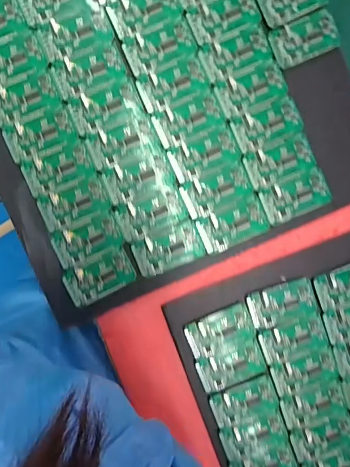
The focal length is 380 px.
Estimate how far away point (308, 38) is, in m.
0.410
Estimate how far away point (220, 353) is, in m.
0.428
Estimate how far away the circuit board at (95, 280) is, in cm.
41.9
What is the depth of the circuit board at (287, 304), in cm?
43.2
